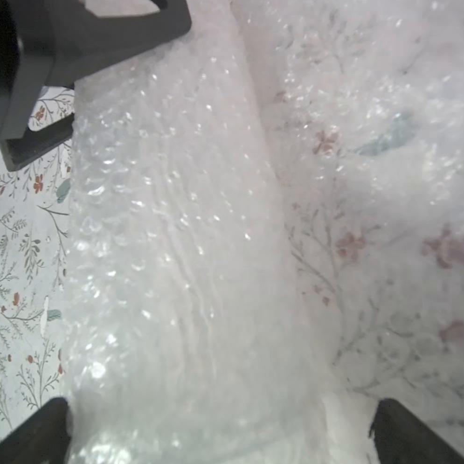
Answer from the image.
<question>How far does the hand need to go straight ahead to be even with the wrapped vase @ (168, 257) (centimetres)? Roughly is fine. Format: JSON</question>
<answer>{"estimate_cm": 3}</answer>
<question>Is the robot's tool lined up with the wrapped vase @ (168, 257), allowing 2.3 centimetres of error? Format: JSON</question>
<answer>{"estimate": false}</answer>
